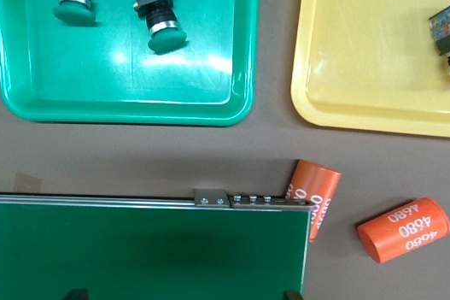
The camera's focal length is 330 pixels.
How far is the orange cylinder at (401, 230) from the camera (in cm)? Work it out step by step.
Real span ≈ 8.8 cm
Edge pixels: (365, 247), (444, 212)
Span in pixels = √((444 − 365)² + (247 − 212)²) = 86 px
Depth = focal length × real span / span in pixels = 330 × 8.8 / 86 = 33.8 cm
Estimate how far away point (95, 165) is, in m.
0.365
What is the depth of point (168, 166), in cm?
36.7
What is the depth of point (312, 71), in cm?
34.8
